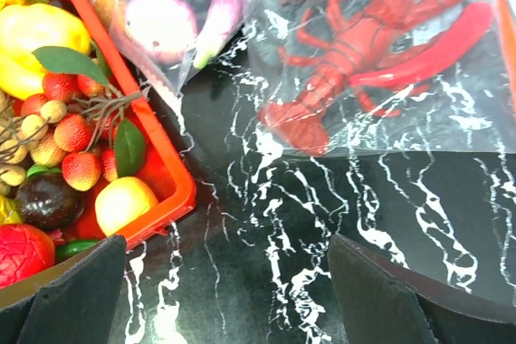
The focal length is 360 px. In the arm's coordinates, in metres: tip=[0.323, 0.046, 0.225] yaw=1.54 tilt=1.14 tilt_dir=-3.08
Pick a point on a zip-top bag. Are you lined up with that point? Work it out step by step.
Zip-top bag: pixel (407, 95)
Where the gripper would land if it went straight down: (272, 273)
Offset right in the picture ≈ 0.145 m
Offset up in the picture ≈ 0.175 m
Picture right, in the arm's axes = (cos(yaw), sin(yaw)) = (cos(1.54), sin(1.54)) = (0.031, 1.000)
Picture up, in the arm's axes = (-sin(yaw), cos(yaw)) = (-1.000, 0.031)
Move = offset right × picture right + offset up × picture up = 0.145 × (0.031, 1.000) + 0.175 × (-1.000, 0.031) = (-0.171, 0.150) m
Target = tip + move = (0.323, 0.046) + (-0.171, 0.150) = (0.152, 0.196) m
Distance to move = √((-0.171)² + 0.150²) = 0.227 m
Lined up (within 0.02 m)? 0.227 ≥ 0.02, so no
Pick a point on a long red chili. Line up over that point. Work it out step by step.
Long red chili: pixel (444, 54)
Where the gripper would land if it went straight down: (272, 273)
Offset right in the picture ≈ 0.182 m
Offset up in the picture ≈ 0.211 m
Picture right, in the arm's axes = (cos(yaw), sin(yaw)) = (cos(1.54), sin(1.54)) = (0.031, 1.000)
Picture up, in the arm's axes = (-sin(yaw), cos(yaw)) = (-1.000, 0.031)
Move = offset right × picture right + offset up × picture up = 0.182 × (0.031, 1.000) + 0.211 × (-1.000, 0.031) = (-0.205, 0.189) m
Target = tip + move = (0.323, 0.046) + (-0.205, 0.189) = (0.118, 0.235) m
Distance to move = √((-0.205)² + 0.189²) = 0.279 m
Lined up to begin with (within 0.02 m)? 0.279 ≥ 0.02, so no
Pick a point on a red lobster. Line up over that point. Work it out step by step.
Red lobster: pixel (344, 54)
Where the gripper would land if it went straight down: (272, 273)
Offset right in the picture ≈ 0.086 m
Offset up in the picture ≈ 0.225 m
Picture right, in the arm's axes = (cos(yaw), sin(yaw)) = (cos(1.54), sin(1.54)) = (0.031, 1.000)
Picture up, in the arm's axes = (-sin(yaw), cos(yaw)) = (-1.000, 0.031)
Move = offset right × picture right + offset up × picture up = 0.086 × (0.031, 1.000) + 0.225 × (-1.000, 0.031) = (-0.222, 0.093) m
Target = tip + move = (0.323, 0.046) + (-0.222, 0.093) = (0.101, 0.139) m
Distance to move = √((-0.222)² + 0.093²) = 0.241 m
Lined up to begin with (within 0.02 m)? 0.241 ≥ 0.02, so no
